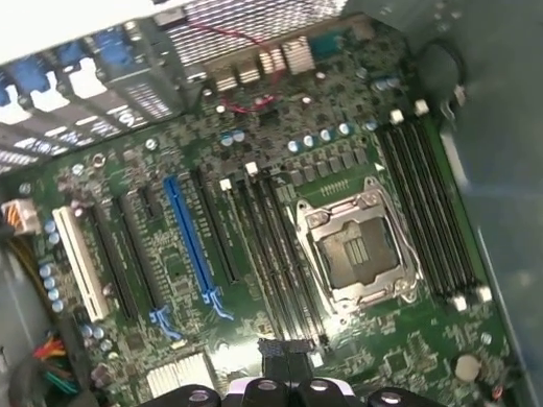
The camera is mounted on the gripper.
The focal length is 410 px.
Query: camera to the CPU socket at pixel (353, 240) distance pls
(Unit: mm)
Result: Depth: 318mm.
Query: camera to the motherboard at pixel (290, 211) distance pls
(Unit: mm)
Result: Depth: 317mm.
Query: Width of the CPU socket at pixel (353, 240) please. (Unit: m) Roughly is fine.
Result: 0.08m wide.
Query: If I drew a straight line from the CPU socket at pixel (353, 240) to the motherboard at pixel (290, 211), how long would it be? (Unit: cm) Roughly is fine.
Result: Best guess: 5cm.
